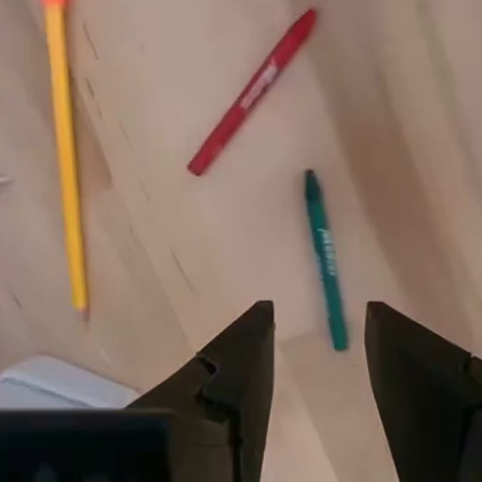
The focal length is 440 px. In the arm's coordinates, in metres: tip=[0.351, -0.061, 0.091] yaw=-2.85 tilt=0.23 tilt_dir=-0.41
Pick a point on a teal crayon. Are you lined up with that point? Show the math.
Teal crayon: at (320, 233)
Going straight down, the gripper lands at: (344, 240)
Error right in the image: about -0.010 m
Error up in the image: about 0.004 m
Image right, in the arm's axes = (cos(yaw), sin(yaw)) = (cos(-2.85), sin(-2.85)) = (-0.958, -0.287)
Image up, in the arm's axes = (-sin(yaw), cos(yaw)) = (0.287, -0.958)
Move = error right * image right + error up * image up = -0.010 * (-0.958, -0.287) + 0.004 * (0.287, -0.958) = (0.011, -0.001) m
Goal = tip + move = (0.351, -0.061) + (0.011, -0.001) = (0.362, -0.062) m
Distance to move = sqrt(0.011^2 + (-0.001)^2) = 0.011 m
Lined up (within 0.02 m)? 0.011 < 0.02, so yes
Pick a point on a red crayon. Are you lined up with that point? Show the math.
Red crayon: at (284, 51)
Going straight down, the gripper lands at: (344, 240)
Error right in the image: about -0.027 m
Error up in the image: about 0.083 m
Image right, in the arm's axes = (cos(yaw), sin(yaw)) = (cos(-2.85), sin(-2.85)) = (-0.958, -0.287)
Image up, in the arm's axes = (-sin(yaw), cos(yaw)) = (0.287, -0.958)
Move = error right * image right + error up * image up = -0.027 * (-0.958, -0.287) + 0.083 * (0.287, -0.958) = (0.050, -0.072) m
Goal = tip + move = (0.351, -0.061) + (0.050, -0.072) = (0.401, -0.133) m
Distance to move = sqrt(0.050^2 + (-0.072)^2) = 0.088 m
Lined up (within 0.02 m)? 0.088 >= 0.02, so no
